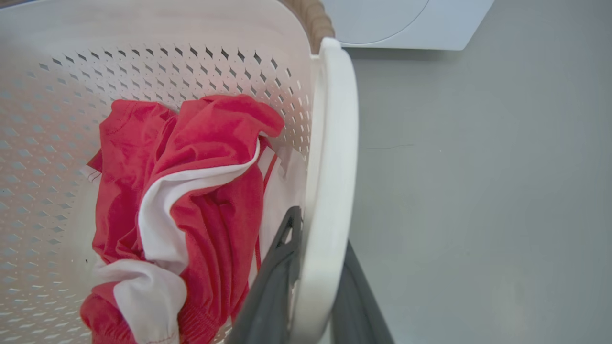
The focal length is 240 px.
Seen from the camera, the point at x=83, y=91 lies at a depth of 205 mm.
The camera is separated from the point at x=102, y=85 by 206 mm.
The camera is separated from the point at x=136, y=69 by 191 mm.
